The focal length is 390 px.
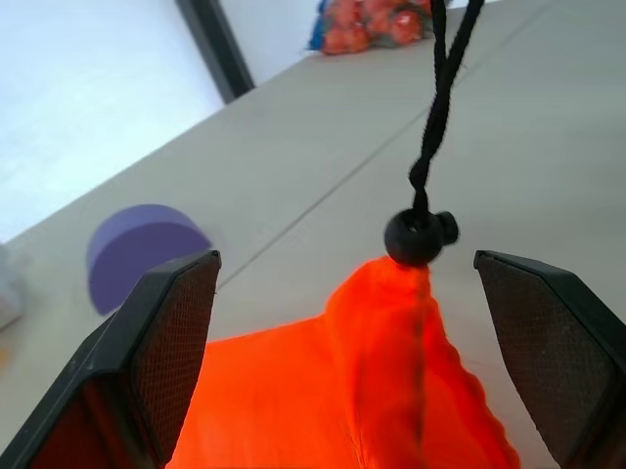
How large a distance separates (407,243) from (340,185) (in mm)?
226

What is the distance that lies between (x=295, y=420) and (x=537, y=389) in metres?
0.083

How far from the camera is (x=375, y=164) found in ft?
1.094

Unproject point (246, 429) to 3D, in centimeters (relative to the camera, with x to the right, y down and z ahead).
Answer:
(-2.3, 6.7, 13.2)

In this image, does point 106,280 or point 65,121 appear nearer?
point 106,280

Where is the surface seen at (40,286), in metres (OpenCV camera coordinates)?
(-0.263, 0.050, 0.367)

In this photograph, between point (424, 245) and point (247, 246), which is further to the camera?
point (247, 246)

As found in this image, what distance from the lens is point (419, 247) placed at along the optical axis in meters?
0.105

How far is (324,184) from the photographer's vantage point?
0.337 meters

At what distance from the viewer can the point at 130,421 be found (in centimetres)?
6.0

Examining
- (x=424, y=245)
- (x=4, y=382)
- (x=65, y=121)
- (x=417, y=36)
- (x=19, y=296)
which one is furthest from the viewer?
(x=65, y=121)

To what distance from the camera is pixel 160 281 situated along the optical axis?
0.242 ft

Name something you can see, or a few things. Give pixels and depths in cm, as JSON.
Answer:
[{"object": "round toggle", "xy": [422, 234], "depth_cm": 10.5}]

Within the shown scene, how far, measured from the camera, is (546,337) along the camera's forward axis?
73 mm

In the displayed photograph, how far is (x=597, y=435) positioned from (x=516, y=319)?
1.05 inches

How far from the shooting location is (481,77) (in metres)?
0.400

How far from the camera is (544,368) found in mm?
74

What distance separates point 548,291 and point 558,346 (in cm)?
1.0
